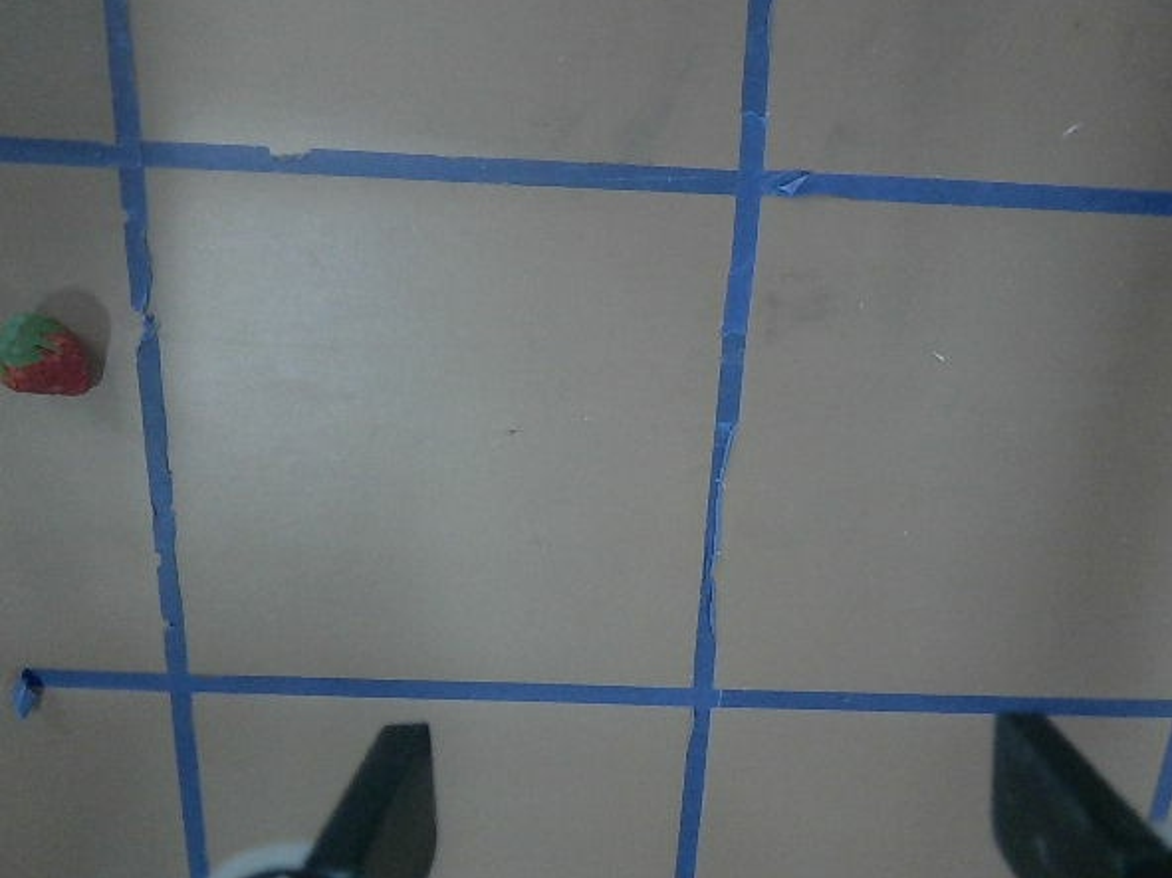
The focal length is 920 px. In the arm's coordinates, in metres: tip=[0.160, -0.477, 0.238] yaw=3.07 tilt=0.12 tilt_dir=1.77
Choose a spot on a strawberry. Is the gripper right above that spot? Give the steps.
Strawberry: pixel (42, 355)
Where the gripper would land: (652, 419)
Gap right in the image ≈ -0.234 m
Gap up in the image ≈ 0.039 m
Image right, in the arm's axes = (cos(yaw), sin(yaw)) = (cos(3.07), sin(3.07)) = (-0.997, 0.072)
Image up, in the arm's axes = (-sin(yaw), cos(yaw)) = (-0.072, -0.997)
Move = gap right · image right + gap up · image up = -0.234 · (-0.997, 0.072) + 0.039 · (-0.072, -0.997) = (0.230, -0.056) m
New position = tip + move = (0.160, -0.477) + (0.230, -0.056) = (0.390, -0.533) m
Length of the move = √(0.230² + (-0.056)²) = 0.237 m
Lined up (within 0.02 m)? 0.237 ≥ 0.02, so no
